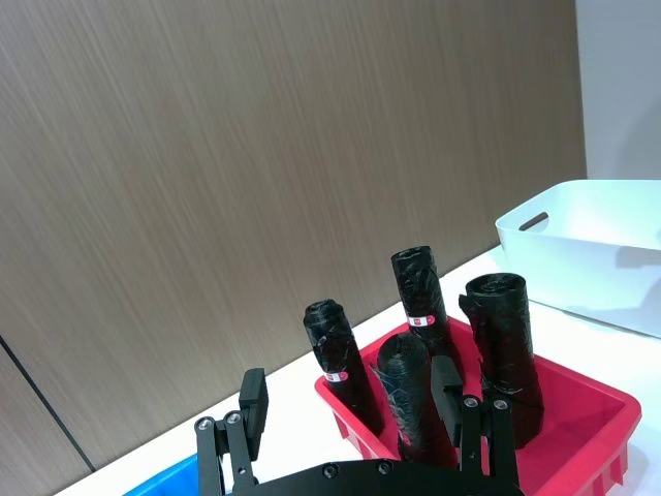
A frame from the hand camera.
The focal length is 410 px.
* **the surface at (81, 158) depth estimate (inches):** 17.8
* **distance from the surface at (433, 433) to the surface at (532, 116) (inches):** 26.0
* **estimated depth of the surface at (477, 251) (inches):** 29.8
